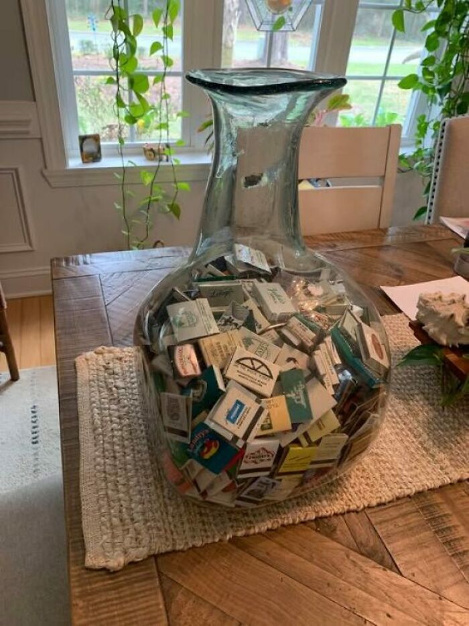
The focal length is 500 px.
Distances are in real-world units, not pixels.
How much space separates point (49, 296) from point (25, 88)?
808 millimetres

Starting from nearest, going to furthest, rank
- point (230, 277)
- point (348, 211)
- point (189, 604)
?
point (189, 604)
point (230, 277)
point (348, 211)

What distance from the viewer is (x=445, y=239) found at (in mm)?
1180

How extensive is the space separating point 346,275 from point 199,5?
5.40ft

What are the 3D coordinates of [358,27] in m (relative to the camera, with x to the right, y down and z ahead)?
(0.53, -1.23, 2.15)

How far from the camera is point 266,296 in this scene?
0.54m

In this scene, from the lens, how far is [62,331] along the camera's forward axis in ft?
2.58

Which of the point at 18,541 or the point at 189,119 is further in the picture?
the point at 189,119

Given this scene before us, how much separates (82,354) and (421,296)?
49cm

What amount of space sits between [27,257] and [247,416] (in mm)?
1819

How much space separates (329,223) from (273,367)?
92 cm

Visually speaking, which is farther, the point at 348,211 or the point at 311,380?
the point at 348,211

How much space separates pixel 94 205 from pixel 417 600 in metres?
1.85

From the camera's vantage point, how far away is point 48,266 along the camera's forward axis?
2.07 meters

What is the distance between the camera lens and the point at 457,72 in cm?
217

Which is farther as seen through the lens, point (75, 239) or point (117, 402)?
point (75, 239)

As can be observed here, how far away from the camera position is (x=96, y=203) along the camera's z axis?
2.01m

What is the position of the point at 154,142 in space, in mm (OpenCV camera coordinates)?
(-338, -718, 2104)

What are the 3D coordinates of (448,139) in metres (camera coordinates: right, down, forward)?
(0.59, -0.47, 1.37)

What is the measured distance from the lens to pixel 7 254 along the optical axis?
1.98 m

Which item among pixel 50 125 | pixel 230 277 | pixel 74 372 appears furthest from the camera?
pixel 50 125

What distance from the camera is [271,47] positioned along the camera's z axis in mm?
2062

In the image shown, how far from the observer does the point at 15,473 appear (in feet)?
4.41
